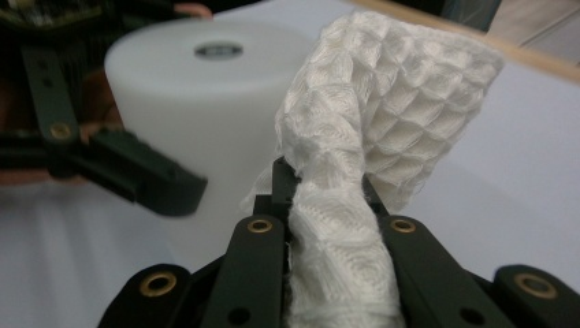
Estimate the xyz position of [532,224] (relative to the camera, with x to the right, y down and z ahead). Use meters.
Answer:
(0.163, 0.041, 0.198)

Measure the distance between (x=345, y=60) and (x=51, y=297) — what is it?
0.702ft

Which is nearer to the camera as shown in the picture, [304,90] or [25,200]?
[304,90]

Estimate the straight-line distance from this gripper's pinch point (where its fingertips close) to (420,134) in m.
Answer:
0.051

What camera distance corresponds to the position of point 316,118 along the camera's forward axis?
8.6 centimetres

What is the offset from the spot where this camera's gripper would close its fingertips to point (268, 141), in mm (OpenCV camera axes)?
(-17, -15, 5)

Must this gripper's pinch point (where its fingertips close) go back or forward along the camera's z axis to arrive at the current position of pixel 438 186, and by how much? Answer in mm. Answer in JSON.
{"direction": "forward", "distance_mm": 110}

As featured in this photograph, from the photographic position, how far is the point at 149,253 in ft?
0.640

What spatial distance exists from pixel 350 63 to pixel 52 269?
22.0 centimetres

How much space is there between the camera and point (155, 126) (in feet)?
0.410

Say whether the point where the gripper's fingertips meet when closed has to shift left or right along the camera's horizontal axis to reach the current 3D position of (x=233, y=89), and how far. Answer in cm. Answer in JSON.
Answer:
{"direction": "left", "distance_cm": 3.0}

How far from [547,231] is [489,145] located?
0.082 m

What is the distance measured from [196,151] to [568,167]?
27.8cm

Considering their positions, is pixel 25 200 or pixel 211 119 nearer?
pixel 211 119

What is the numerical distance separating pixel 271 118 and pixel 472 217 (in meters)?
0.172

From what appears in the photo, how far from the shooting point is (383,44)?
0.101 meters

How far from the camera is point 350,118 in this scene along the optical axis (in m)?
0.086

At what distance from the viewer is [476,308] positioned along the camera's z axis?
0.050 meters

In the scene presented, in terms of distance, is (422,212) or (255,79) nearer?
(255,79)

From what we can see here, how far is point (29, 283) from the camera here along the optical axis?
0.184 meters

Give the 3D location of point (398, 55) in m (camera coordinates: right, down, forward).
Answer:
(0.039, -0.039, 0.106)

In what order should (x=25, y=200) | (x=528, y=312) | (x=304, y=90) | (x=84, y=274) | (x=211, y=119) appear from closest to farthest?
(x=528, y=312) → (x=304, y=90) → (x=211, y=119) → (x=84, y=274) → (x=25, y=200)

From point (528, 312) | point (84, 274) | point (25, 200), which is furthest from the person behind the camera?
point (25, 200)

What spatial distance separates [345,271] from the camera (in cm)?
6.1

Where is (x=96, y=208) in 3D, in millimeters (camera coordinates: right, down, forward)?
(-144, 34, 221)

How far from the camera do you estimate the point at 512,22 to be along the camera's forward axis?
1841 mm
